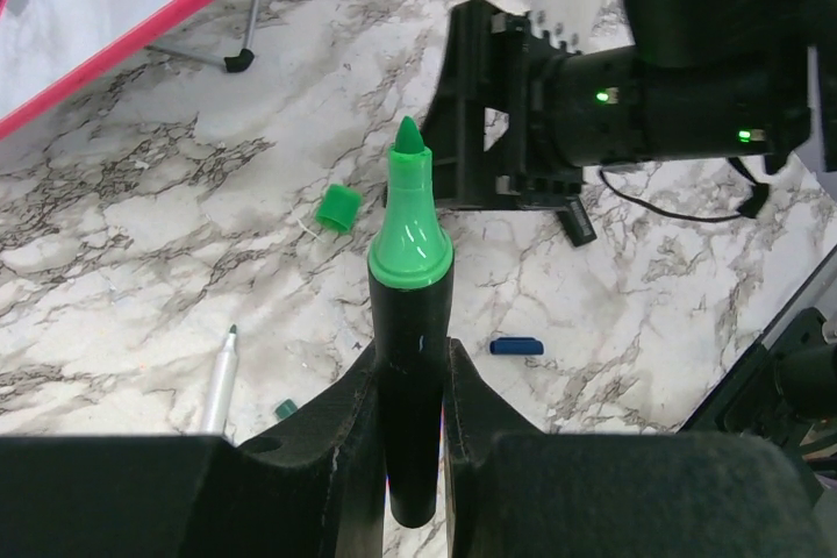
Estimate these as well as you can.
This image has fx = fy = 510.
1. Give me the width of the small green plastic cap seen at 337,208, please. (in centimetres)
about 2.7 centimetres
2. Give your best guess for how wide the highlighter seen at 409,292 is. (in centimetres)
about 1.5 centimetres
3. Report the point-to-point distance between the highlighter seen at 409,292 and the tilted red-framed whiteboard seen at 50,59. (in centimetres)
about 25.3 centimetres
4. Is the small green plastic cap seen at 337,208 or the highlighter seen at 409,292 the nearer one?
the highlighter
